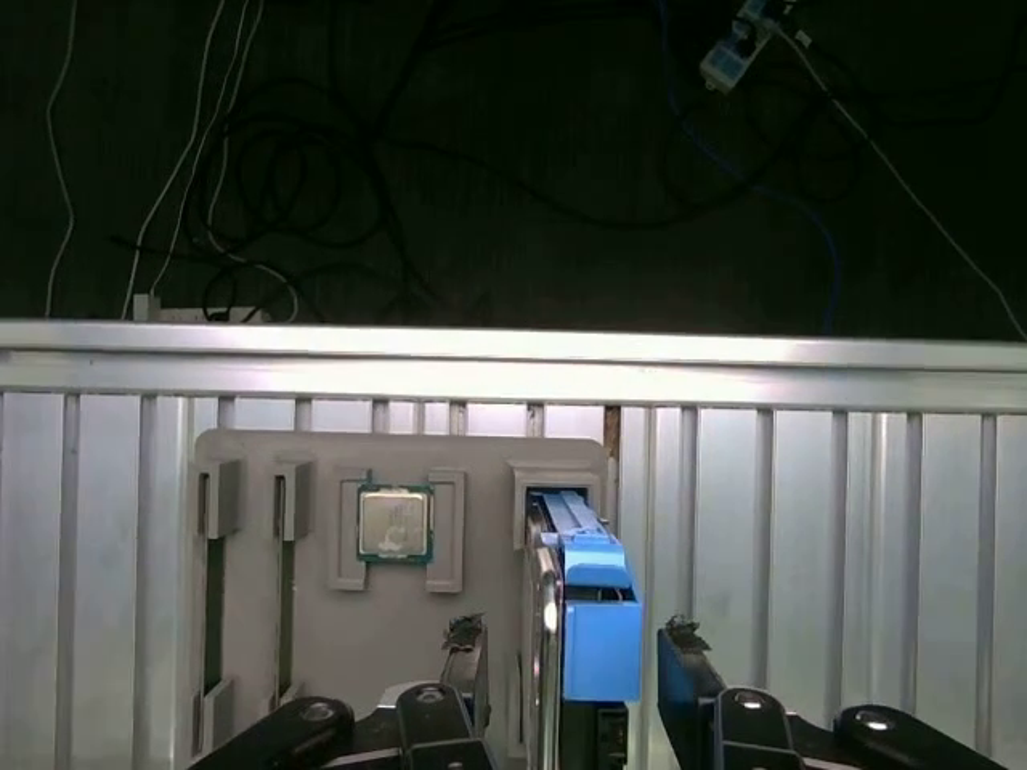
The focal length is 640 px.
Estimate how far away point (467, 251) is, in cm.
115.4
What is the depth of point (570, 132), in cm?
115.5
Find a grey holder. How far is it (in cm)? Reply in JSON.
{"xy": [377, 644], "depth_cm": 31.7}
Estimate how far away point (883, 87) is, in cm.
116.2
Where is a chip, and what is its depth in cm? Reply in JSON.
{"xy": [393, 523], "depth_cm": 30.6}
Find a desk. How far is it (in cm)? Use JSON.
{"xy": [835, 547], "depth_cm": 32.9}
